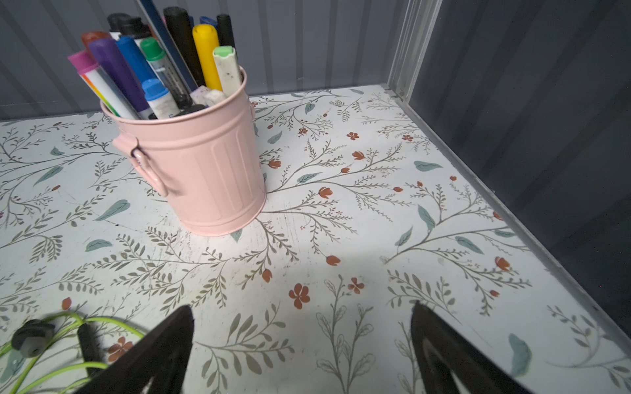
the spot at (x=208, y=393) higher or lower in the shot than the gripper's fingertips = lower
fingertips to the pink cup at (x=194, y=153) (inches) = 4.3
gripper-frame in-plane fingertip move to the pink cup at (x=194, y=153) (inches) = left: 2.7, up: 1.9
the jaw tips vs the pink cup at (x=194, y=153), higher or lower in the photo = lower
